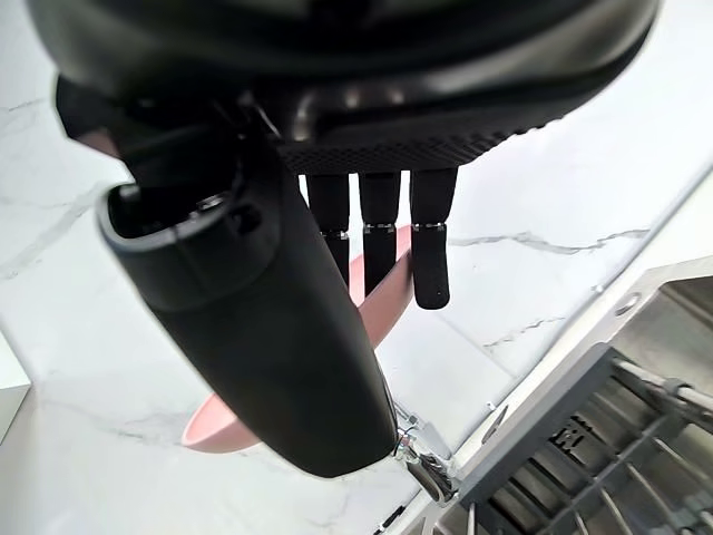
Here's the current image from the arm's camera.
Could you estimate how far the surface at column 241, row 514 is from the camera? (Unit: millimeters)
598 mm
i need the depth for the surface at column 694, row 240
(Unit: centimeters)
31.4 cm
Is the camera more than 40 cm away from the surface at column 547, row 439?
No
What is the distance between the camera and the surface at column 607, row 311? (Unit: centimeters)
38.8 cm
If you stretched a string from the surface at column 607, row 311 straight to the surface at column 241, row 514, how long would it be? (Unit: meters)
0.666 m
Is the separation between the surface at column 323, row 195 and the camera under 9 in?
Yes
